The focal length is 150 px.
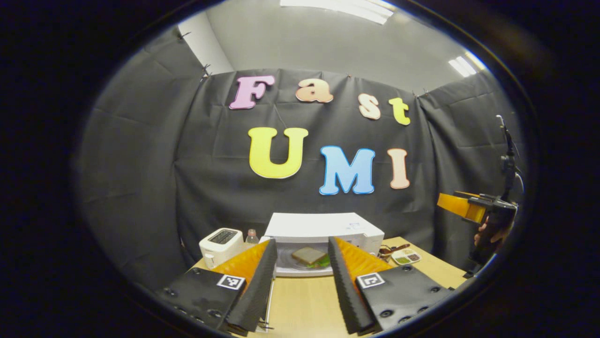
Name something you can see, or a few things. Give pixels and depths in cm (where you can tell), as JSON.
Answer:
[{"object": "white toaster", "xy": [220, 241], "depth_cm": 48.9}, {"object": "sandwich", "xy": [309, 256]}, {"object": "white microwave", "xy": [323, 224], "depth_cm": 57.2}, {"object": "snack dish", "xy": [405, 257], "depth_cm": 54.3}, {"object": "wooden table", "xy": [304, 300]}, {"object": "small bottle", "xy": [251, 236], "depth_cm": 55.1}]

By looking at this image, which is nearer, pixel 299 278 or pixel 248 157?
pixel 299 278

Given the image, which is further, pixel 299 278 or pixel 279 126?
pixel 279 126

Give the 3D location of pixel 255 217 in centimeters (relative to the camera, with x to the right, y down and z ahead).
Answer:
(-25.6, 28.6, 79.0)

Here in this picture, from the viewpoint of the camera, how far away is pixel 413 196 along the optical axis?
0.871m

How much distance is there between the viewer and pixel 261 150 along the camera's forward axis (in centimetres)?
84.4

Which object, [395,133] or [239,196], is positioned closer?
[239,196]

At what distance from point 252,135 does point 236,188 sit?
36.7cm

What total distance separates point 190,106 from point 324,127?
0.979 m

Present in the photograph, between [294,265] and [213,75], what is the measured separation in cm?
161.0

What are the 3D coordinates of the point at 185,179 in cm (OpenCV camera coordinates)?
(-70.0, 4.4, 71.2)

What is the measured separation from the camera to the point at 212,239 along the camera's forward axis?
0.491m

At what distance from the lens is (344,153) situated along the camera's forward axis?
899 millimetres

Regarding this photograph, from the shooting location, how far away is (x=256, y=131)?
0.855m

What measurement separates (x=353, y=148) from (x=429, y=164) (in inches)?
27.59

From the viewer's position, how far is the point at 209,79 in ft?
2.732

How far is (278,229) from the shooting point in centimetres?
50.4

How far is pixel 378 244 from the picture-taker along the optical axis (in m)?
0.461
